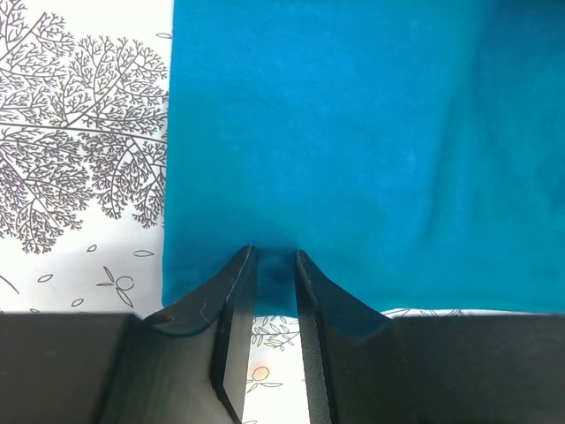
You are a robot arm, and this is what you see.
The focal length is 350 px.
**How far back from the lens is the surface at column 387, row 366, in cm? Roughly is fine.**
approx. 3 centimeters

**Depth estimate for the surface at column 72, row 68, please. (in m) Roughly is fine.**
approx. 0.12 meters

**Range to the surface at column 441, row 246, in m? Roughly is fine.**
approx. 0.17 meters

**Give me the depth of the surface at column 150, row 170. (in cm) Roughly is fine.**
approx. 13 centimeters

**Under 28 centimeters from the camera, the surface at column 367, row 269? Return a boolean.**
true

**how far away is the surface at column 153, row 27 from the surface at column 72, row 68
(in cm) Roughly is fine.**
approx. 3 centimeters

